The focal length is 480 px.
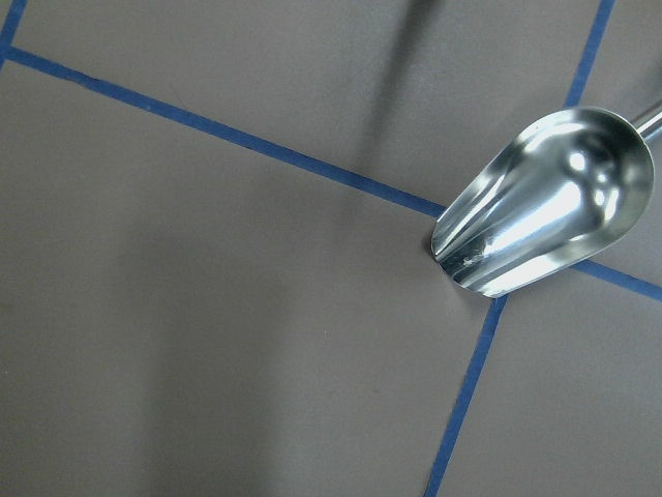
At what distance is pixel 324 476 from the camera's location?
34.5 cm

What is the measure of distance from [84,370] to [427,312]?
25.0 cm

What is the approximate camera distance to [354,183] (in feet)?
1.139

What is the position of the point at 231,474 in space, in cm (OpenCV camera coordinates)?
(-7.3, 16.4, 34.3)

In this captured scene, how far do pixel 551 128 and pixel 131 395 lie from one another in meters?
0.343

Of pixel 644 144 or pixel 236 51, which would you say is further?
pixel 236 51

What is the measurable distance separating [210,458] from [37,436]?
0.406ft

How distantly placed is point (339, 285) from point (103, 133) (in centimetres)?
20.1

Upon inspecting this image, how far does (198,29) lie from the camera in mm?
345

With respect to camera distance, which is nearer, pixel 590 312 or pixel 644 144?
pixel 644 144

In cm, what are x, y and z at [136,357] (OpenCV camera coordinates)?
(-14.0, 7.9, 34.2)

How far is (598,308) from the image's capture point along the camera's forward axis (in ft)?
1.154

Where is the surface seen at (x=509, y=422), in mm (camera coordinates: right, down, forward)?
(129, 129, 349)

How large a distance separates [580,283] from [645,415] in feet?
0.361

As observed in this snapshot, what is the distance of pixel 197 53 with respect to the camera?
0.344 m

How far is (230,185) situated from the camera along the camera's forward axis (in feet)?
1.131

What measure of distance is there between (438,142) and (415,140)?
0.055 feet

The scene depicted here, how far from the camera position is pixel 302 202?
13.62 inches

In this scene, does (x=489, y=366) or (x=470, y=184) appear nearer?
(x=470, y=184)

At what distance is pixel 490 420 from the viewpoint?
34.9 centimetres

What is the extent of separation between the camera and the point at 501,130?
0.350 metres
